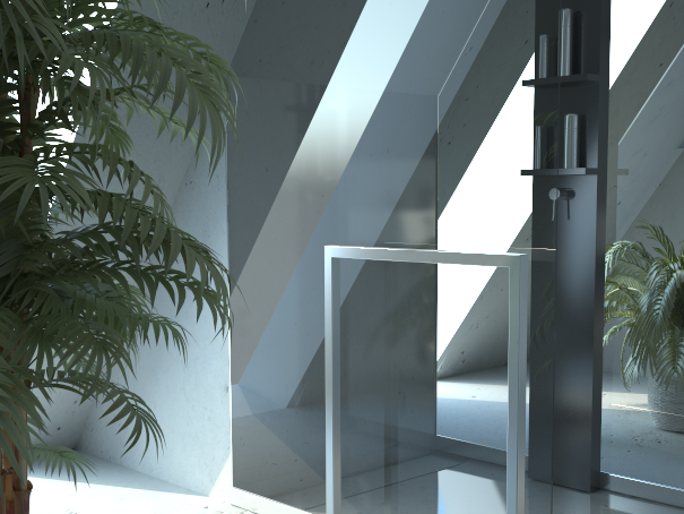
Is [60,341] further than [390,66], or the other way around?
[390,66]

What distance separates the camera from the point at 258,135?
3027mm

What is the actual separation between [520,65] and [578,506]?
1553 mm

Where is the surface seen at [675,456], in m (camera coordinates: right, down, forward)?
(1.06, 0.64, 3.18)

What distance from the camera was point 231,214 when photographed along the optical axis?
3.14 metres

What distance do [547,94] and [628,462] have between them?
154 centimetres

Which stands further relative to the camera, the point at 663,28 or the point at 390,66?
the point at 663,28

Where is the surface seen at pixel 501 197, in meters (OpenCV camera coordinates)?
(0.38, -0.14, 2.38)

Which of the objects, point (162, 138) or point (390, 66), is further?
point (162, 138)

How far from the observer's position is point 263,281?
3.04 metres

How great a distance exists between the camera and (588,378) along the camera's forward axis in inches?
131

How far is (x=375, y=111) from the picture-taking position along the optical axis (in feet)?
8.75

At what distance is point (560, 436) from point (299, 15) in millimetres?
1651

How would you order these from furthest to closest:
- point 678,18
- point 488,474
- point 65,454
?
point 678,18 → point 488,474 → point 65,454

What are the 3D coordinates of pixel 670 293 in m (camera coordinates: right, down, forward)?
(1.04, 0.12, 3.17)

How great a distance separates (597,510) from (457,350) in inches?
40.0

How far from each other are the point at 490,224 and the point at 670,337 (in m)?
1.08

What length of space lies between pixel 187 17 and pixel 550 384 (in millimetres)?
1472

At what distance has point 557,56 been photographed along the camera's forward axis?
226cm

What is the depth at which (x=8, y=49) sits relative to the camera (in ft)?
4.82

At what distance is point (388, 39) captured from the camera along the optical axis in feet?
8.62

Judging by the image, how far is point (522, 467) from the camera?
7.34 feet

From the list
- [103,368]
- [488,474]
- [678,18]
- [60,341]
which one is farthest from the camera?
[103,368]
